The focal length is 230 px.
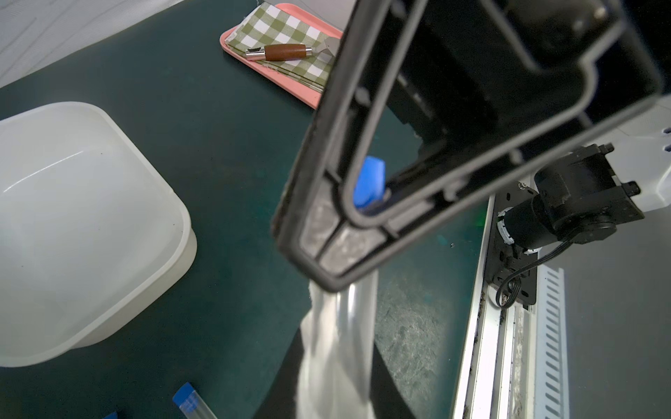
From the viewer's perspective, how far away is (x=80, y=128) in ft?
0.955

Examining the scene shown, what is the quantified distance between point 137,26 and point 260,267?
496mm

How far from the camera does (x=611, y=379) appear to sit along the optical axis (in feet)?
0.982

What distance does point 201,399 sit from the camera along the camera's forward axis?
0.738 ft

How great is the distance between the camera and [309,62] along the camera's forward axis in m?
0.459

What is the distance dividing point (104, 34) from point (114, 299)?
44.4 cm

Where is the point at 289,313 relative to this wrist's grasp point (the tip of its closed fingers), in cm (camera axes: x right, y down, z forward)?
(-4.9, 7.0, 17.6)

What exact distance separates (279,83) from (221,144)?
0.492 ft

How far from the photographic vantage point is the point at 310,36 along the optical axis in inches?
19.38

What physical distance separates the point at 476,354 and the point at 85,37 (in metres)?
0.746

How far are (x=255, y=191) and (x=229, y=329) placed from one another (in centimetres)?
16.3

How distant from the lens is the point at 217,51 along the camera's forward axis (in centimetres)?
44.6

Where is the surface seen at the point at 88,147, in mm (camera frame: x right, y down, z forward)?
(-321, -68, 311)

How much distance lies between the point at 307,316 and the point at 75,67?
1.783ft

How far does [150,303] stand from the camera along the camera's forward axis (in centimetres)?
25.3

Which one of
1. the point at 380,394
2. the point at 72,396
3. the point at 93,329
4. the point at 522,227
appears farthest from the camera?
the point at 522,227

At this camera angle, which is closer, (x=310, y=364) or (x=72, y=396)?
(x=310, y=364)

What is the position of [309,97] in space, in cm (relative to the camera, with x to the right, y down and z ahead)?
(-4.0, -17.4, 42.0)

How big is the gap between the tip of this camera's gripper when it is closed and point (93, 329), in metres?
0.218

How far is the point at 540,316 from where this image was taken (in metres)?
0.321

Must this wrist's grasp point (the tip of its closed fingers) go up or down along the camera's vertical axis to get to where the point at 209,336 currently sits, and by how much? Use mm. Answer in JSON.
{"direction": "down", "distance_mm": 83}

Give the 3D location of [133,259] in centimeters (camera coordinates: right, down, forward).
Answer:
(-22.6, 6.2, 26.8)

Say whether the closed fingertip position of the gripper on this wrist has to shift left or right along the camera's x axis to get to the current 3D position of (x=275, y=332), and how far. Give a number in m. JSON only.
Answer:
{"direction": "left", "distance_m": 0.063}

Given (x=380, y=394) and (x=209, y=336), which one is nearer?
(x=380, y=394)

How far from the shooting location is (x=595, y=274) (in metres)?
0.366

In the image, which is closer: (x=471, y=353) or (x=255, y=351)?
(x=255, y=351)

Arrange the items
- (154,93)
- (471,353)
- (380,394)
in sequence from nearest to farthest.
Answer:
(380,394)
(471,353)
(154,93)
